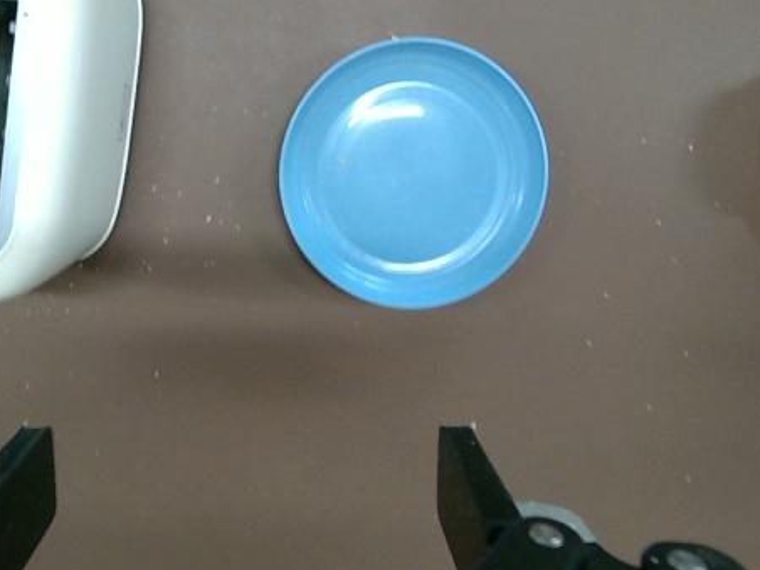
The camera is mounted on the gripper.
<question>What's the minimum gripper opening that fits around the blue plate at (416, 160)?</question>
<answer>198 millimeters</answer>
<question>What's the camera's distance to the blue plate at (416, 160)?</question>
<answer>494 millimeters</answer>
